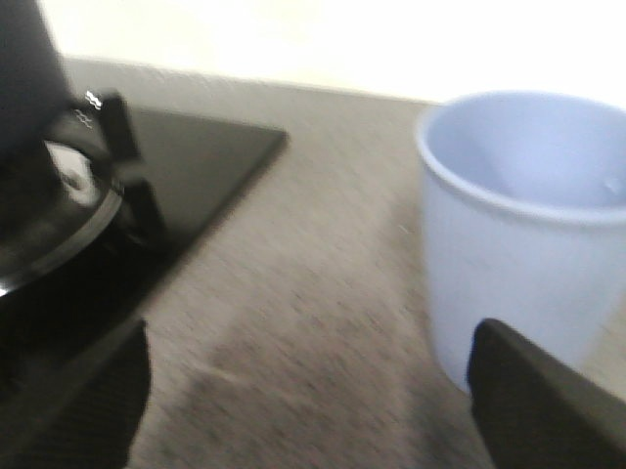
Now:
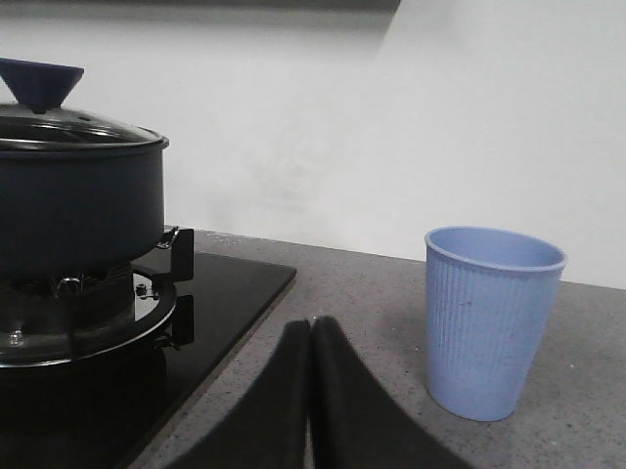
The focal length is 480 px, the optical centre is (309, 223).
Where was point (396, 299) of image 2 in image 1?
[418, 175]
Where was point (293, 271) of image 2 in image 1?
[281, 135]
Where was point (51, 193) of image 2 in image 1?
out of view
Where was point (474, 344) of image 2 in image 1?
hidden
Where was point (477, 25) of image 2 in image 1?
out of view
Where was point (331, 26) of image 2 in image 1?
out of view
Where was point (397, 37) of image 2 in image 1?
out of view
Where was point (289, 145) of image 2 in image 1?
out of view
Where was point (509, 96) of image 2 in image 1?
out of view
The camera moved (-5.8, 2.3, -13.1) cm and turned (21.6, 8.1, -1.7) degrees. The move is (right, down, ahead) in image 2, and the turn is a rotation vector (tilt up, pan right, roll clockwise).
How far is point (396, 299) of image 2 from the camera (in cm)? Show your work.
Same point in image 1: (418, 175)
Lens distortion: small
Corrected for the turn = (418, 175) rotated by (-21.6, -8.1, 1.7) degrees = (349, 361)
Disparity in y = 361 − 299 = 62 px
Pixels from centre = 361 − 223 = 138 px
Depth = (focal length × move down − pixels from centre × move ahead) ÷ disparity = (480 × 2.3 − 138 × (-13.1)) ÷ 62 = (1104 − (-1807.8)) ÷ 62 = 2911.8 ÷ 62 = 47.0 cm
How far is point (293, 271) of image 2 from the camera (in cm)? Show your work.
Same point in image 1: (281, 135)
Lens distortion: small
Corrected for the turn = (281, 135) rotated by (-21.6, -8.1, 1.7) degrees = (211, 317)
Disparity in x = 211 − 293 = -82 px
Pixels from centre = 211 − 309 = -98 px
Depth = (focal length × move right − pixels from centre × move ahead) ÷ disparity = (480 × (-5.8) − (-98) × (-13.1)) ÷ (-82) = (-2784 − 1283.8) ÷ (-82) = -4067.8 ÷ (-82) = 49.6 cm
